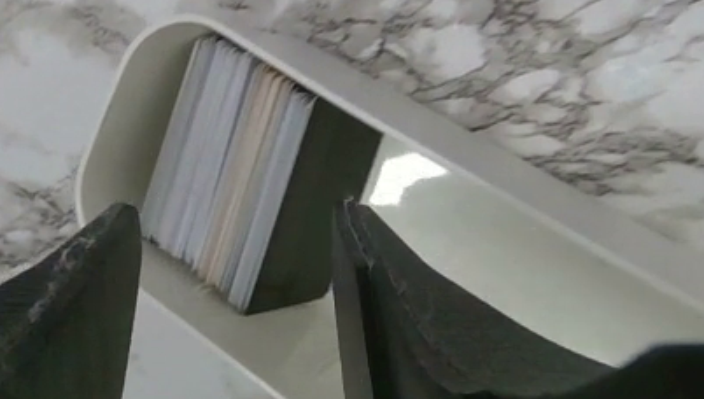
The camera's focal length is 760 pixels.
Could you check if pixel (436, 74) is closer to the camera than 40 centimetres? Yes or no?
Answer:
Yes.
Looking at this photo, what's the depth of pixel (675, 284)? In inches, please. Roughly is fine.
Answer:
11 inches.
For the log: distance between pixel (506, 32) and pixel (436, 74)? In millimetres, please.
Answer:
32 millimetres.
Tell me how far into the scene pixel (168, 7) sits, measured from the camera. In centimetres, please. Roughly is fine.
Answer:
35 centimetres.
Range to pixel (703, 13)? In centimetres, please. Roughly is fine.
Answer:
27 centimetres.
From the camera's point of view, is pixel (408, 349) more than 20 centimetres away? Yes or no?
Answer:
No.
